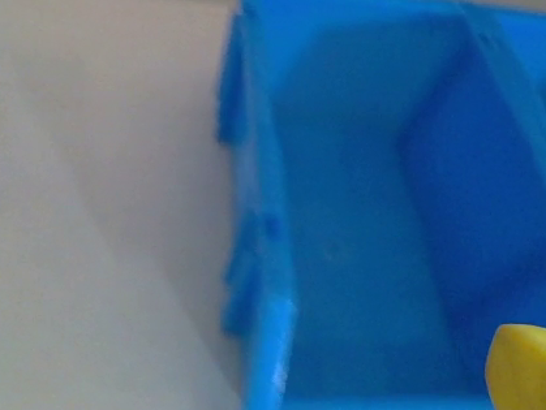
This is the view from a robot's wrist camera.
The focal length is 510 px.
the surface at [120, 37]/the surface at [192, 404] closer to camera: the surface at [192, 404]
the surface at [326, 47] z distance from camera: 32.8 cm
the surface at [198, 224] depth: 32.4 cm
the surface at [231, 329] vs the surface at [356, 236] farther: the surface at [356, 236]
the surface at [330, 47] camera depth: 32.7 cm
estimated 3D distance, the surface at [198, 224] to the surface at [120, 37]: 18.3 cm
